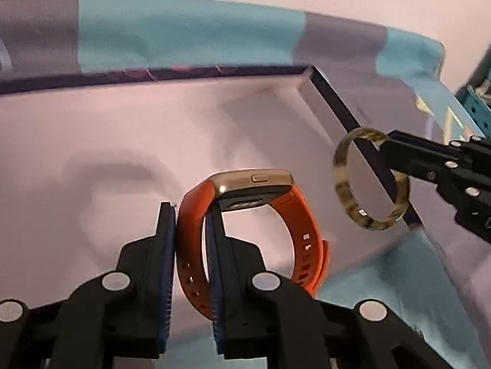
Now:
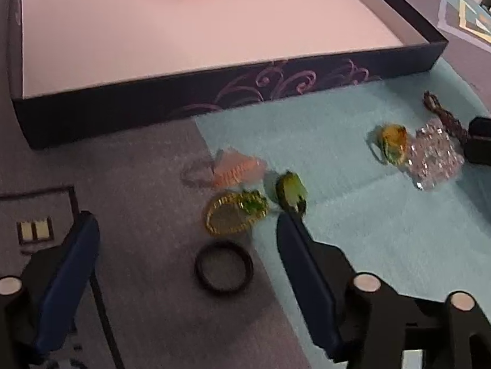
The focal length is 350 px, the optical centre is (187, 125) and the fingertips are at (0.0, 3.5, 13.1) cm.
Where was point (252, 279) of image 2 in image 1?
out of view
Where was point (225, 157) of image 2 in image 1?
out of view
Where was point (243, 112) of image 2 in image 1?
[194, 345]
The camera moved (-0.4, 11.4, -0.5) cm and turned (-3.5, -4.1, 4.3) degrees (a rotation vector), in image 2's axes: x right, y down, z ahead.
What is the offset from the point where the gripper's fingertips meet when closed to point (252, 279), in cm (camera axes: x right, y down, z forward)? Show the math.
Match in image 1: out of view, so can't triangulate
Depth by eye ~ 12.3 cm
Right of the camera ~ 2.5 cm
Down from the camera ~ 5.9 cm
From the fingertips = (right, down, depth) - fingertips = (2.5, 5.9, 12.3) - (0.0, 3.5, 13.1) = (2.5, 2.4, -0.8) cm
Between the fingers? no
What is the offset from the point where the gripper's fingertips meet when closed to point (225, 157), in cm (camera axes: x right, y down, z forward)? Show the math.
Match in image 1: out of view, so can't triangulate
Depth by eye ~ 15.8 cm
Right of the camera = (x - centre x) * depth / focal length = (225 - 187) * 15.8 / 350 = 1.7 cm
Down from the camera = (y - centre y) * depth / focal length = (157 - 125) * 15.8 / 350 = 1.4 cm
From the fingertips = (right, down, depth) - fingertips = (1.7, 1.4, 15.8) - (0.0, 3.5, 13.1) = (1.7, -2.1, 2.7) cm
Between the fingers? no
